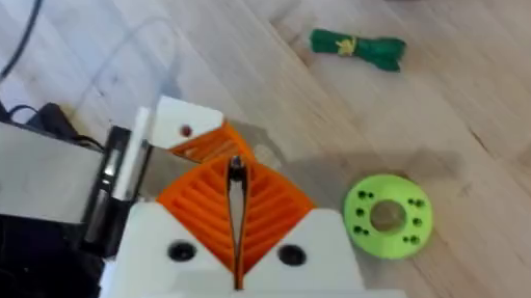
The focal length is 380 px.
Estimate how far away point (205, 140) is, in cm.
29.4
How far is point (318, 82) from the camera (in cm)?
44.0
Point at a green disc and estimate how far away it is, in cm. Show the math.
Position in the image: (393, 244)
Opposite edges: (388, 174), (388, 258)
Apparent size = 258 - 174 = 84 px
Real size ≈ 8.9 cm
Depth = focal length × real size / apparent size = 380 × 8.9 / 84 = 40.3 cm
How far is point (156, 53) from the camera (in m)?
0.486
